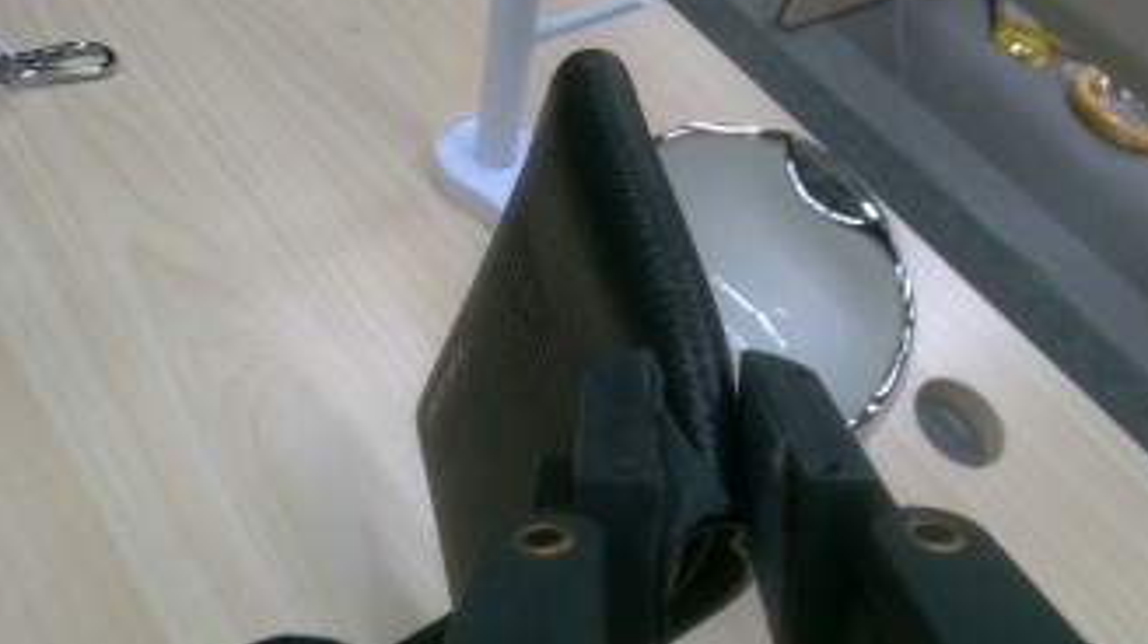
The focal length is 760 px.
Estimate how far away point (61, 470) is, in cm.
25.6
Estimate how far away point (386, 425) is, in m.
0.29
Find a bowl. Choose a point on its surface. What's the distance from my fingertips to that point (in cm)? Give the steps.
Where the fingertips would meet: pixel (685, 408), depth ≈ 11.2 cm
Bowl: pixel (820, 278), depth ≈ 27.8 cm
Ahead = object depth - fingertip depth = 27.8 - 11.2 = 16.6 cm
Right of the fingertips ≈ 6.3 cm
Down from the fingertips ≈ -3.8 cm
Total distance = √(ahead² + right² + down²) = √(16.6² + 6.3² + (-3.8)²) = 18.2 cm
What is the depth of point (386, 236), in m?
0.34
